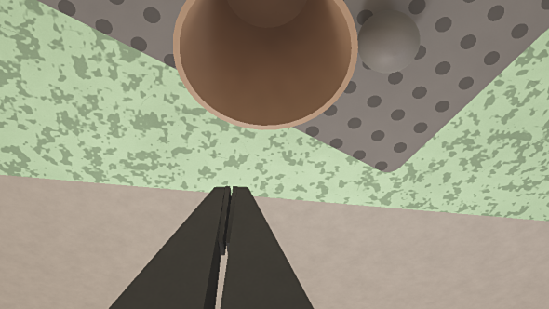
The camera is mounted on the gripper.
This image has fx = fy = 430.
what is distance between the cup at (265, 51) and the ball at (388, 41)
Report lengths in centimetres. about 7.6 cm
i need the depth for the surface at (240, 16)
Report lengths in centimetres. about 28.5 cm
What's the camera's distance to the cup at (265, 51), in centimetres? about 27.2 cm
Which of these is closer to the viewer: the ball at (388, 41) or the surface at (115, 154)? the ball at (388, 41)
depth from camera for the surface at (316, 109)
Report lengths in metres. about 0.222 m
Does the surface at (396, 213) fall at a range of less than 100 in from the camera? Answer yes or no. yes
